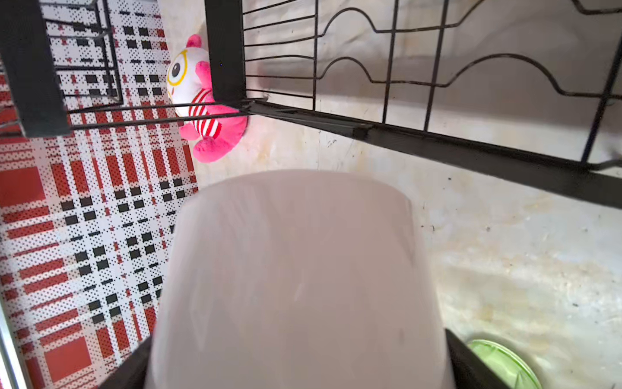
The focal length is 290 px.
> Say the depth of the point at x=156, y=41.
approx. 74.2 cm
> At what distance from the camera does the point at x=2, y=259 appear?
approx. 54.9 cm
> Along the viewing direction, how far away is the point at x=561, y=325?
approx. 20.8 cm
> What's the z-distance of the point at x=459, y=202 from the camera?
approx. 24.3 cm
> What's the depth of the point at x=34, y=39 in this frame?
approx. 12.3 cm
